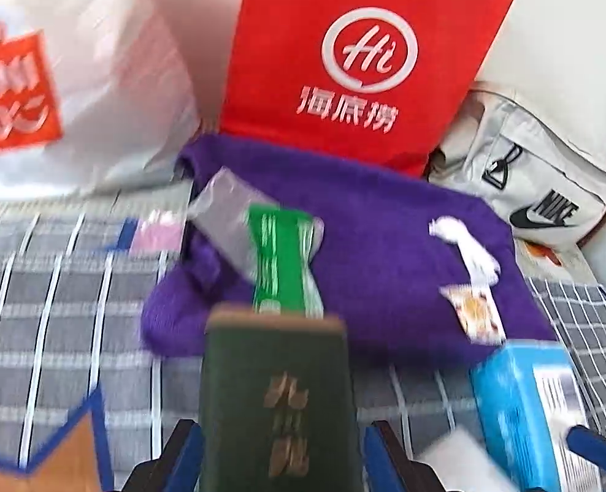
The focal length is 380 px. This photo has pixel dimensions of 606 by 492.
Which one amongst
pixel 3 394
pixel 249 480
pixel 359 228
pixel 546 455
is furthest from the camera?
pixel 359 228

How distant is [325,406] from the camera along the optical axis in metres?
0.17

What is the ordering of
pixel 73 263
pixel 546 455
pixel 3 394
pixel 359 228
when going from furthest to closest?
pixel 359 228, pixel 73 263, pixel 546 455, pixel 3 394

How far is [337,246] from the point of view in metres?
0.34

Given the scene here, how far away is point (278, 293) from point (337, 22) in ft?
0.76

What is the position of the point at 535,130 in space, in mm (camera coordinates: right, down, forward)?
(276, -156, 380)

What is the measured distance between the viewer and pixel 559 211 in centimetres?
43.5

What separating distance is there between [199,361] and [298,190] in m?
0.20

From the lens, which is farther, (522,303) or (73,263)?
(522,303)

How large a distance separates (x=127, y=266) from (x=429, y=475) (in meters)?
0.25

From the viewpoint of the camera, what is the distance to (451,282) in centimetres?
35.2

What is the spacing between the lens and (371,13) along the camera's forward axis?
27.5 cm

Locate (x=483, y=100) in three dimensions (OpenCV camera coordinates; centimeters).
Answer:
(20.4, -17.9, 37.9)

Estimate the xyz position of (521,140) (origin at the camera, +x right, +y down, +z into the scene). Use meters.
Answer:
(0.257, -0.141, 0.387)

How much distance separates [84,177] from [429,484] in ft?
1.03

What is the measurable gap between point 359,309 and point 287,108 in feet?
0.65

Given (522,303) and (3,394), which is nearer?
(3,394)

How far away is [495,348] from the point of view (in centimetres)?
26.7

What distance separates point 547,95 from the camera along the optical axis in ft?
1.54

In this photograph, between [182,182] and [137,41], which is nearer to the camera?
[137,41]

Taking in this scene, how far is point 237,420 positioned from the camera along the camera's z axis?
0.509 ft

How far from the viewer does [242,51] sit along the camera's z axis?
29.6cm

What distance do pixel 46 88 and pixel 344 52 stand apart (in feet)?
0.77
